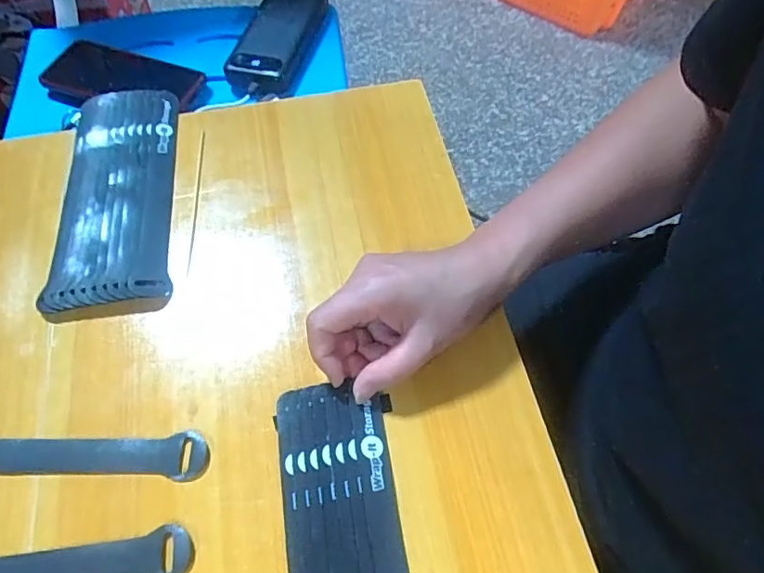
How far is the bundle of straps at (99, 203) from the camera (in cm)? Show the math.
Edges: (112, 92), (103, 308)
Physical span ≈ 16.5 cm
Apparent span = √((112 − 103)² + (308 − 92)²) = 216 px
Focal length ≈ 530 px
Depth = focal length × physical span / apparent span = 530 × 16.5 / 216 = 40.5 cm
